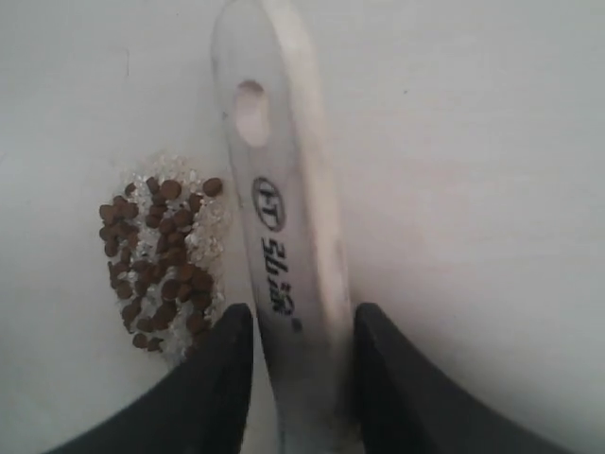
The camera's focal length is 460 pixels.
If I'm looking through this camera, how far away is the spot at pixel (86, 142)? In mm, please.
261mm
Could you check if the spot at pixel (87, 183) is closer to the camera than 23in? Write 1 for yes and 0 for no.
1
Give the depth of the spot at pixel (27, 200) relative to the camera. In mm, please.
329mm
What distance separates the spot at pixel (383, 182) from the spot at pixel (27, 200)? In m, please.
0.291m
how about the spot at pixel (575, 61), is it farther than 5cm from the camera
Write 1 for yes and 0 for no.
1
